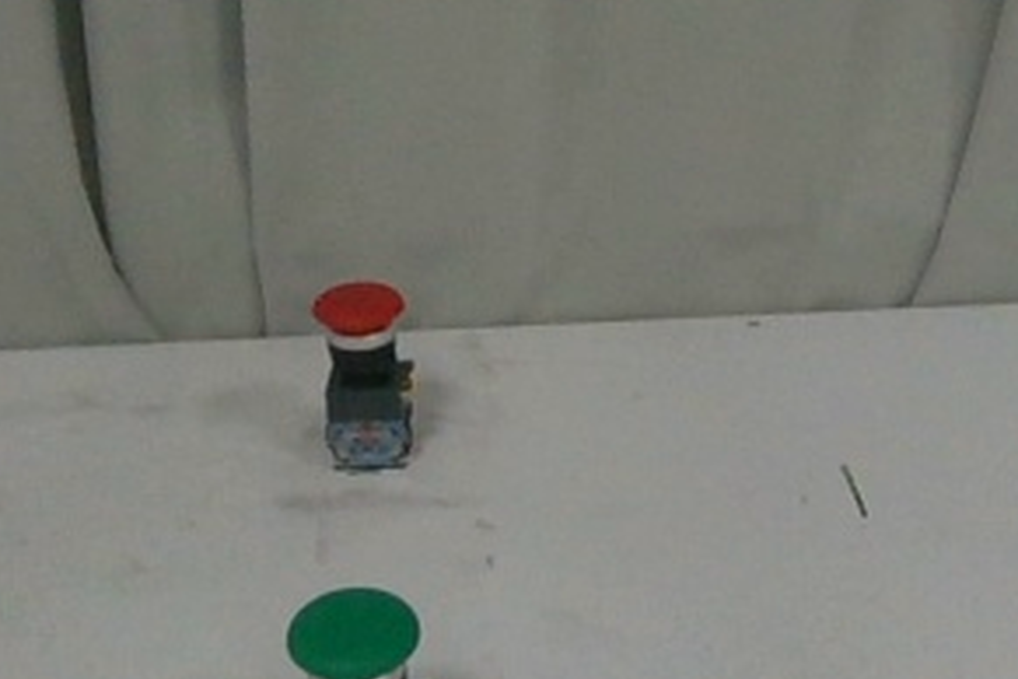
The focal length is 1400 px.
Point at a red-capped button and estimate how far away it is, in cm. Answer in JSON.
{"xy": [351, 309], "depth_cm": 57.7}
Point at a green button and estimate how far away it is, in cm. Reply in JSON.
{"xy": [351, 638], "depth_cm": 40.2}
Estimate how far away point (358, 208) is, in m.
0.665
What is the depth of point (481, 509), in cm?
58.3
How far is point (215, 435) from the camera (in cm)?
63.8
